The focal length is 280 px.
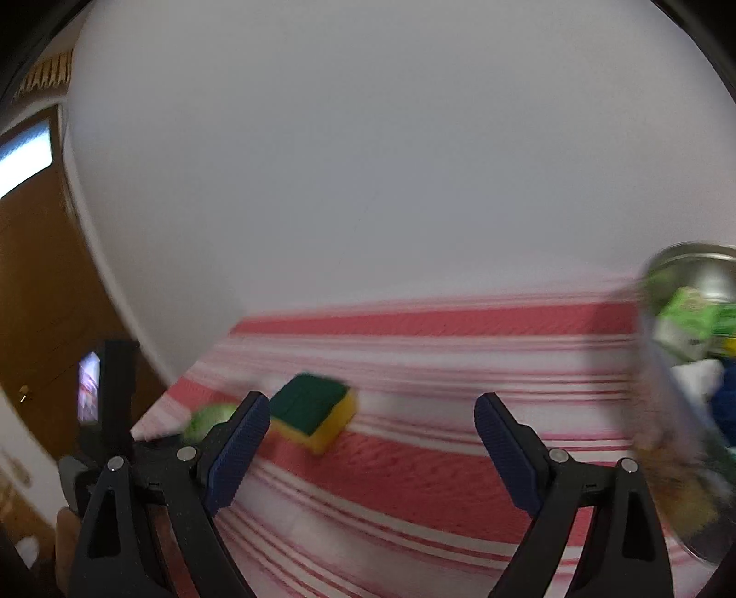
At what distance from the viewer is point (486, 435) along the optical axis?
0.306ft

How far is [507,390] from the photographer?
9.46 inches

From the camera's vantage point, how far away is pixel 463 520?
0.15 metres

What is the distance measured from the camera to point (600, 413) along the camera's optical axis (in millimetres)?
172

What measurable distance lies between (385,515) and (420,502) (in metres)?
0.03

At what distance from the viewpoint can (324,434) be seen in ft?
0.84

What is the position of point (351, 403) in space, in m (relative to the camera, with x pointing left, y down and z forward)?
(0.019, 0.099, 0.287)

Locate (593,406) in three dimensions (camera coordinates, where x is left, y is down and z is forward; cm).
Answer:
(-20.1, 8.7, 18.1)

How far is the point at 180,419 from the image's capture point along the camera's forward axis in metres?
0.38

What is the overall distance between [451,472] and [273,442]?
20.2 centimetres

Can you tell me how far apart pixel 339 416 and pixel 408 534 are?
5.52 inches

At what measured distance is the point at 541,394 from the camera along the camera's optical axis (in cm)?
22.0

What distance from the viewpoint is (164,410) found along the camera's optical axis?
429 mm

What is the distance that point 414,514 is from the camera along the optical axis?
6.68 inches

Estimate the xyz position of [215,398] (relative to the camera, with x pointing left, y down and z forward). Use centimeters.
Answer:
(25.6, 14.8, 40.4)
